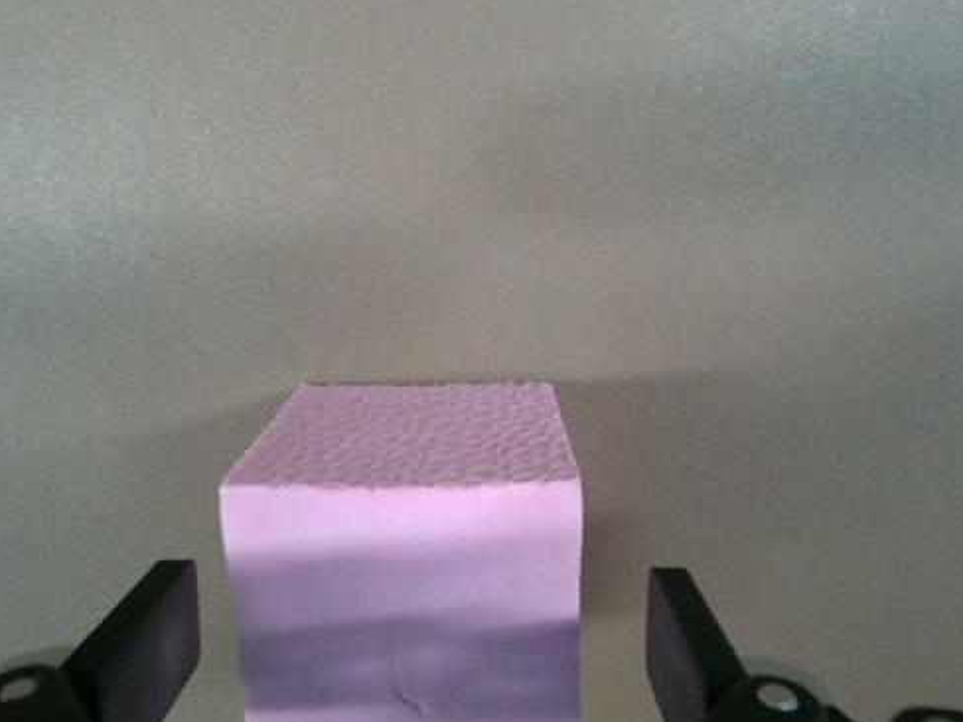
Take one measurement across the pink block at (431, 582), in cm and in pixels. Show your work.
True size ~ 5.6 cm
Endpoints: (232, 584), (577, 581)
Size in pixels = sqrt((577 - 232)**2 + (584 - 581)**2) = 345 px
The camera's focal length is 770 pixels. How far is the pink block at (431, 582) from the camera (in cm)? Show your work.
Distance from the camera = focal length * true size / size in pixels = 770 * 5.6 / 345 = 12.5 cm
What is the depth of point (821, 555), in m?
0.185
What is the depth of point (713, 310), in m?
0.173
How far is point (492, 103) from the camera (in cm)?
16.5
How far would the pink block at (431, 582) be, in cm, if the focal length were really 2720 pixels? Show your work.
Distance from the camera = focal length * true size / size in pixels = 2720 * 5.6 / 345 = 44.2 cm
